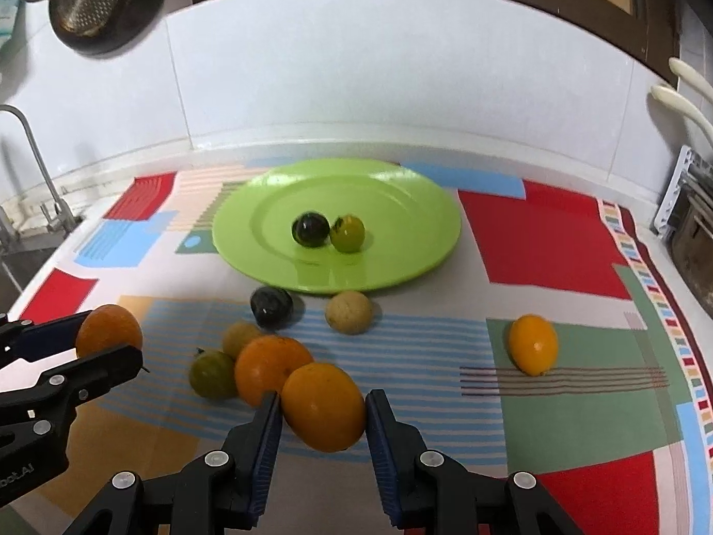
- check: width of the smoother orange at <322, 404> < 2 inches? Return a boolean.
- true
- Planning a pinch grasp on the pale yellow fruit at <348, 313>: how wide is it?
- about 1.1 inches
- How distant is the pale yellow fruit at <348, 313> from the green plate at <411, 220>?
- about 5.2 inches
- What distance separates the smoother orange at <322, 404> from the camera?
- about 4.2 inches
